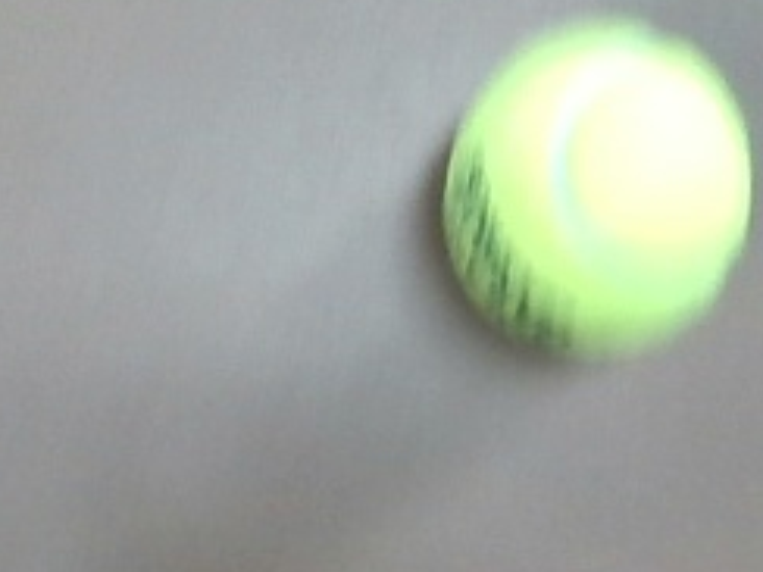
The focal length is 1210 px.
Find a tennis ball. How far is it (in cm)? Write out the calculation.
Location: (598, 154)
Edges: (445, 189), (748, 189)
Apparent size = 748 - 445 = 303 px
Real size ~ 6.6 cm
Distance = focal length * real size / apparent size = 1210 * 6.6 / 303 = 26.4 cm
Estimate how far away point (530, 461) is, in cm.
31.2
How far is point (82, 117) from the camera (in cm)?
29.0
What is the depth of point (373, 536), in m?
0.308
